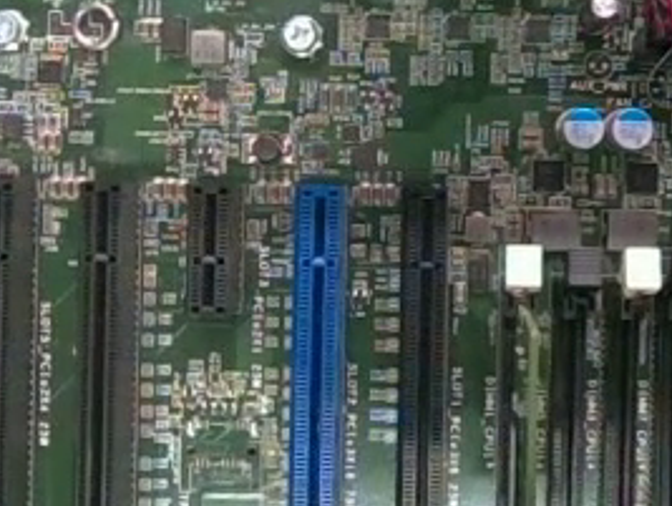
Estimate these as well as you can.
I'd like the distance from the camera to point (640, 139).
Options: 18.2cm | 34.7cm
18.2cm
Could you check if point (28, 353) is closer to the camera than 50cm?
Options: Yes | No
Yes
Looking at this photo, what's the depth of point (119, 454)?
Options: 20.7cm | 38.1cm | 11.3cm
20.7cm
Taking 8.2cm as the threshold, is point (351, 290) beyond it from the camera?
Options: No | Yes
Yes
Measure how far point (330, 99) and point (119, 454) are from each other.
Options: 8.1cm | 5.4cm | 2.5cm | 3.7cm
8.1cm
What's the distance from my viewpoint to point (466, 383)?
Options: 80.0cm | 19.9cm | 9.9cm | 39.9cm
19.9cm
